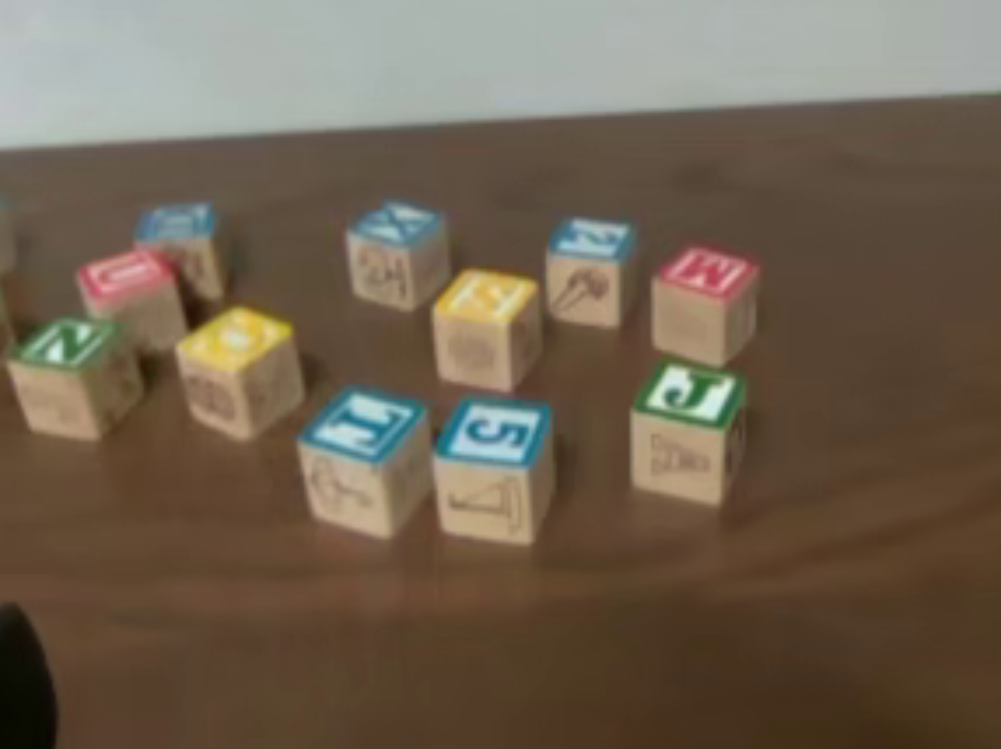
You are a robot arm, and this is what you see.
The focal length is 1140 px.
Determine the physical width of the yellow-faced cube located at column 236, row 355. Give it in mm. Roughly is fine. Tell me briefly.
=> My estimate is 38 millimetres.
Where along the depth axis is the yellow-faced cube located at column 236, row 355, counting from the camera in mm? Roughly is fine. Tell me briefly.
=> 379 millimetres from the camera.
